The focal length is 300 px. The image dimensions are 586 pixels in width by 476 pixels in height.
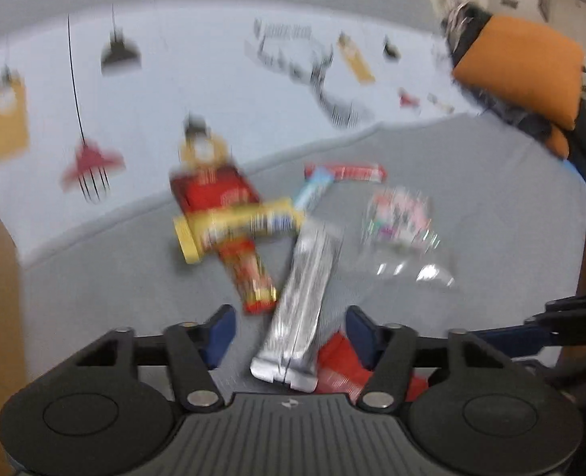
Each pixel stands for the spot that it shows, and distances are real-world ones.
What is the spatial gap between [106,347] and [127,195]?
25.3 centimetres

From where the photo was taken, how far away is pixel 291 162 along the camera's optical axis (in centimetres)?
36.9

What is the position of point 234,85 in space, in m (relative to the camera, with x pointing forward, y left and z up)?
(0.383, 0.084, 0.219)

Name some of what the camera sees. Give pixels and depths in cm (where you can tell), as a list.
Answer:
- yellow bar (236, 224): 24.0 cm
- red wrapper (248, 269): 23.1 cm
- orange cushion (521, 68): 60.0 cm
- printed white blanket (180, 64): 34.3 cm
- silver bar (300, 293)
- red stick (348, 172): 36.1 cm

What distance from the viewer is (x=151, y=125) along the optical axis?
31.6cm

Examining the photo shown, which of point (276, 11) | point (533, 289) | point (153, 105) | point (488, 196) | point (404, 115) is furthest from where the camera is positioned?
point (404, 115)

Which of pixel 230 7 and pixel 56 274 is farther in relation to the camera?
pixel 230 7

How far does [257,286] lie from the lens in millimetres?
217

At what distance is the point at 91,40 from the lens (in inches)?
10.59

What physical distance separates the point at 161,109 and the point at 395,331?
1.183 ft

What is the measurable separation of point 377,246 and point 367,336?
172 mm

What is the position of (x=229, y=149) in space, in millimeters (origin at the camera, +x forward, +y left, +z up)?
(355, 79, 111)

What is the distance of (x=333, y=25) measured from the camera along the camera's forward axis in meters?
0.518

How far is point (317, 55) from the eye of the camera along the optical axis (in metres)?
0.484

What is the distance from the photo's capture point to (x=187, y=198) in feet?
0.943

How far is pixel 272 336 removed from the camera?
0.176 metres

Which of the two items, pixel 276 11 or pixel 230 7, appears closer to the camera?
pixel 230 7

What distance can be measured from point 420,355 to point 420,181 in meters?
0.331
